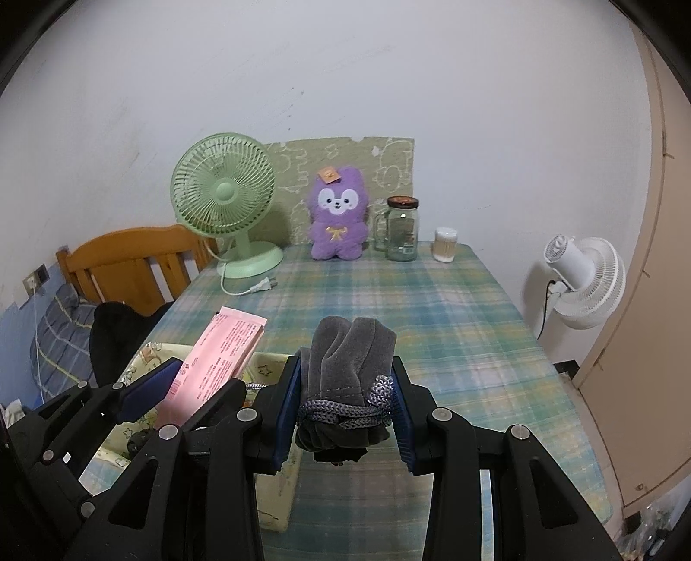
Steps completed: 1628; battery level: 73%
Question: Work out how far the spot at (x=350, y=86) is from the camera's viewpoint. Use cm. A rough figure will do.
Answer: 47 cm

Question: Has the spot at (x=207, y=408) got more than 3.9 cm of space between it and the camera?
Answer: yes

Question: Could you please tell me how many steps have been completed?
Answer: 1628 steps

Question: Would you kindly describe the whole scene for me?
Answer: A table with a blue-green plaid cover stands against a pale wall, with a green fan, a purple plush toy, a glass jar and a small white-and-tan container along its far edge. In the foreground, black grippers hold a gray drawstring pouch and a pink packet near a pale yellow patterned box or bag. A wooden chair is on the left, and a white fan and a beige door are on the right.

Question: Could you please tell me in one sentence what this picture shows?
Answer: Two black robotic grippers are over a table with a plaid cover, one holding a gray cloth pouch and the other a pink packet, with a green fan, a purple plush toy and a glass jar at the back.

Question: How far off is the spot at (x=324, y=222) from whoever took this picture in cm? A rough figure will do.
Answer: 58 cm

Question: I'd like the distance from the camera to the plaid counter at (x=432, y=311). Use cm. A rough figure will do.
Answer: 44 cm

